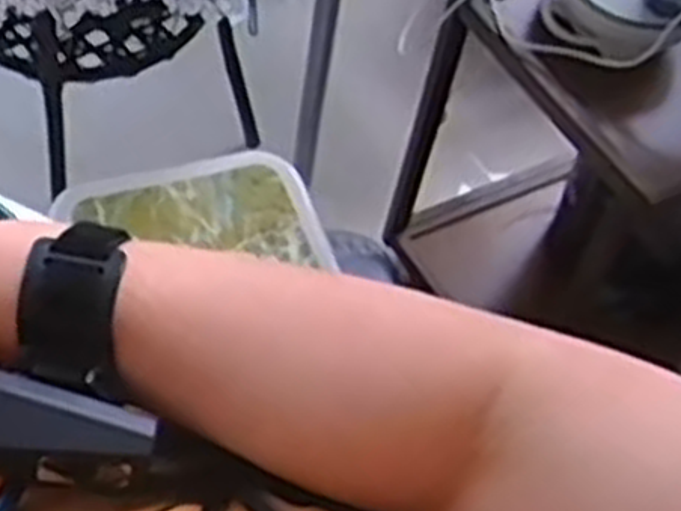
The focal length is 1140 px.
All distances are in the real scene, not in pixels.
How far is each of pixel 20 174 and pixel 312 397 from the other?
108.8 cm

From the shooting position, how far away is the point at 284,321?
1.369ft

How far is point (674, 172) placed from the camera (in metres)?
0.958

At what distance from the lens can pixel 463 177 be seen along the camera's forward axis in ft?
4.769

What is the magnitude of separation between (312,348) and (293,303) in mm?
18

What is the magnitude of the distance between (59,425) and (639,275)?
0.963 m

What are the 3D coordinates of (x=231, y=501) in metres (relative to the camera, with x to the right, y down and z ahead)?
(-0.041, 0.091, 0.418)

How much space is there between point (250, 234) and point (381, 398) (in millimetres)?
589

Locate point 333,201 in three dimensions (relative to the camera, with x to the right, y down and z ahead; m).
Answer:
(-0.012, -0.066, 1.410)

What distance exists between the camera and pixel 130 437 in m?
0.400

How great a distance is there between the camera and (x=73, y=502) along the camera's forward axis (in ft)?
1.375

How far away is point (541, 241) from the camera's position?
1.423 m

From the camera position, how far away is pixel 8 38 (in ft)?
3.761

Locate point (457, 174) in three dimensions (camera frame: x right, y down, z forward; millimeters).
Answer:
(140, -100, 1455)

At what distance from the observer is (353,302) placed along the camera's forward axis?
16.56 inches

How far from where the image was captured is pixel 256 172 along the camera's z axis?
103.3cm
